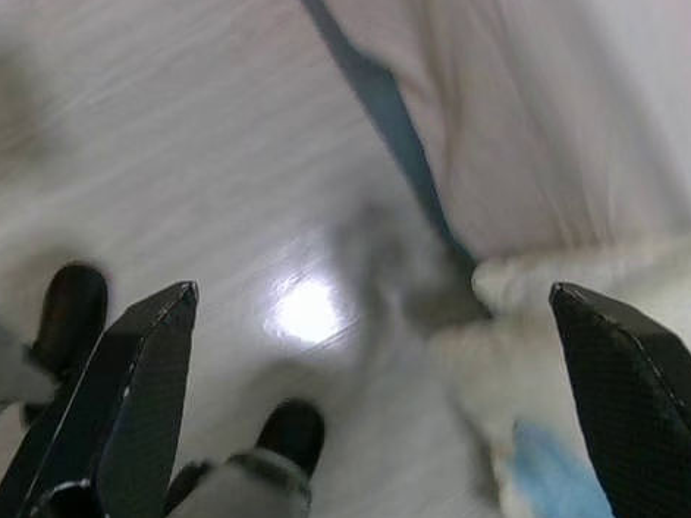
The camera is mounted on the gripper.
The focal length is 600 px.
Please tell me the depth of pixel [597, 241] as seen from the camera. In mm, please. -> 283 mm
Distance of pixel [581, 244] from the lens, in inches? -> 11.5 in
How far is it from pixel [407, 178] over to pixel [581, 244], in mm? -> 415 mm
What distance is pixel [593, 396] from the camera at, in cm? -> 10.0 cm
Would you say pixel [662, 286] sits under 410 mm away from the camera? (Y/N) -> Y
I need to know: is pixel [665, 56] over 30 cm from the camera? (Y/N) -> N
